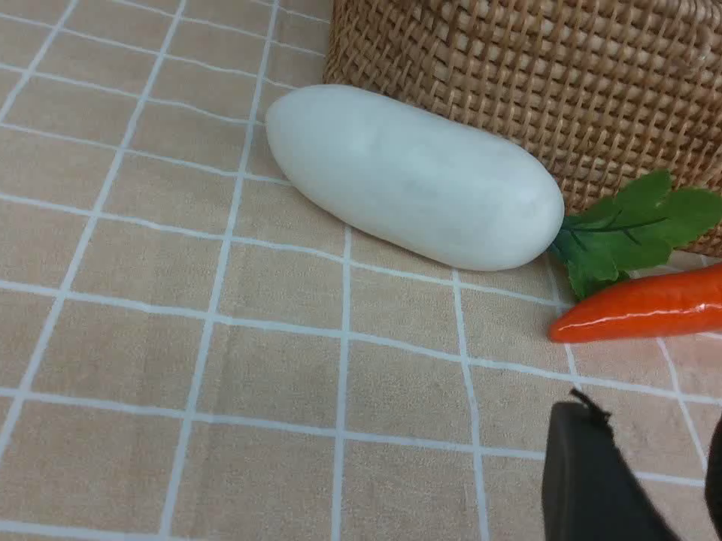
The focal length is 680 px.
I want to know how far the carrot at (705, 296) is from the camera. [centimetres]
Approximately 28.8 centimetres
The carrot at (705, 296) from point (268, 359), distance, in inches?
Approximately 7.4 inches
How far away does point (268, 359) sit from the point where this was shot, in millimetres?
Approximately 242 millimetres
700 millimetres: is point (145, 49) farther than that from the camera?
No
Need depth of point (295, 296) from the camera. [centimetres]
Approximately 26.6 centimetres
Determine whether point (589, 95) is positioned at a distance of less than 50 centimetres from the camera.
Yes
